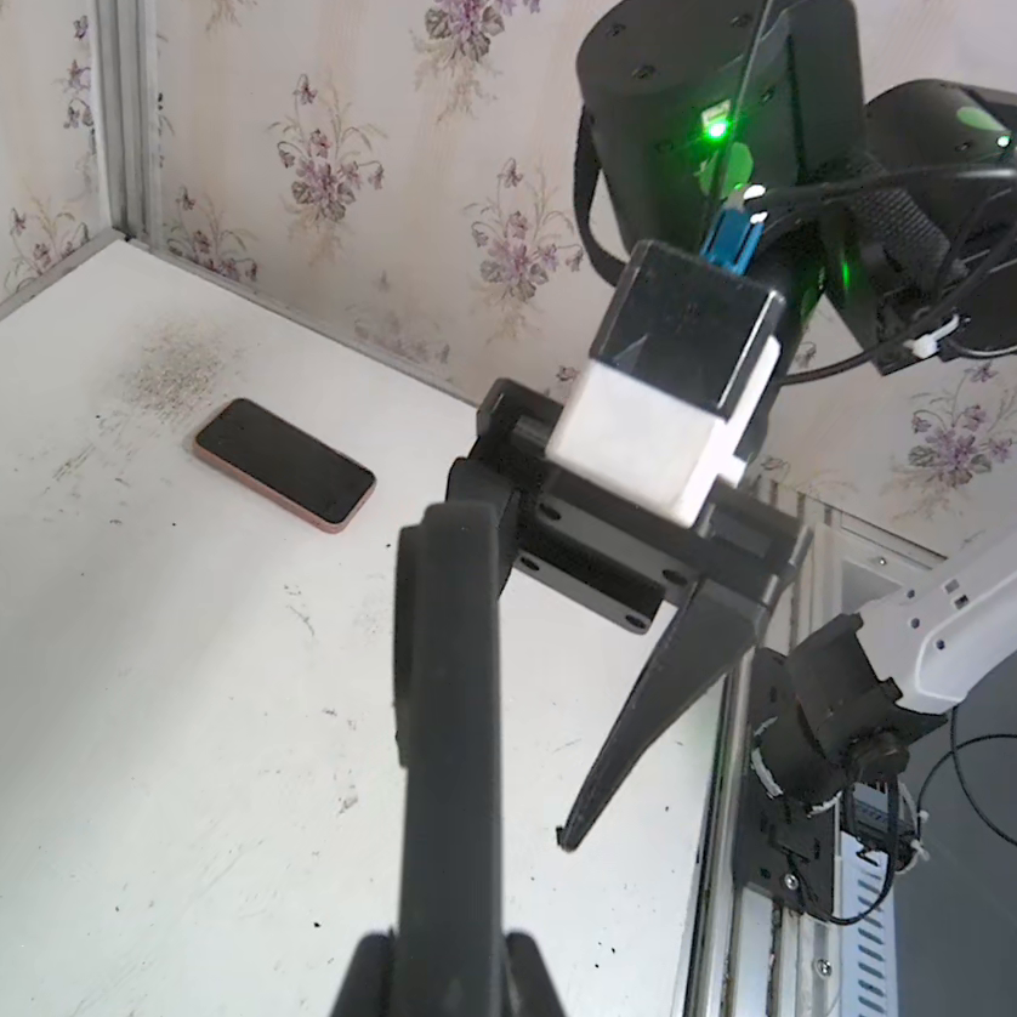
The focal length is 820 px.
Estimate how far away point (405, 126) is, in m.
0.770
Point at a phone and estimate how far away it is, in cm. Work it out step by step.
Location: (243, 443)
Endpoints: (210, 420), (359, 508)
Size in pixels = sqrt((359 - 210)^2 + (508 - 420)^2) = 173 px
Actual size: about 14.9 cm
Depth = focal length * actual size / size in pixels = 820 * 14.9 / 173 = 70.6 cm
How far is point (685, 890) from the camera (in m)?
0.556
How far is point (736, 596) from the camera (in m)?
0.219
